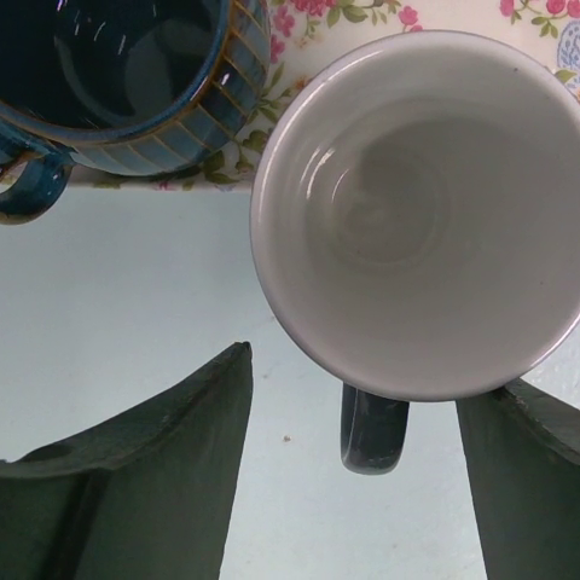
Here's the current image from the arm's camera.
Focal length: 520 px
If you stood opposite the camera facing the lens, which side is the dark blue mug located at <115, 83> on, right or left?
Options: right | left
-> right
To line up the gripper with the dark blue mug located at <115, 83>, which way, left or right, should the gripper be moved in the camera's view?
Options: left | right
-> left
